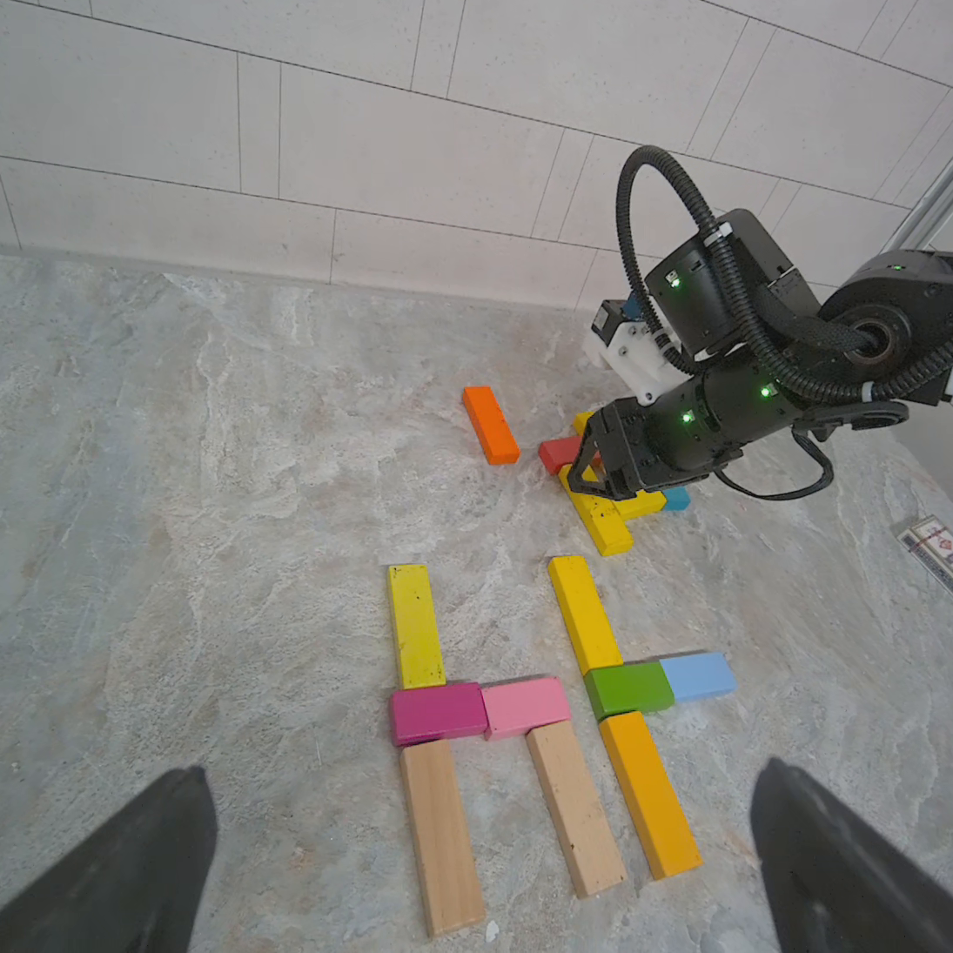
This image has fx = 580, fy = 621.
Input: How much more must the gripper move forward for its fingers to be level with the green block?
Output: The green block: 238 millimeters.
Input: What distance lies between the yellow bar @ <408, 577> and the tips of the gripper?
Output: Looks like 337 millimeters.
Input: Is the target, the green block, left or right of where the fingers are?
Output: Right!
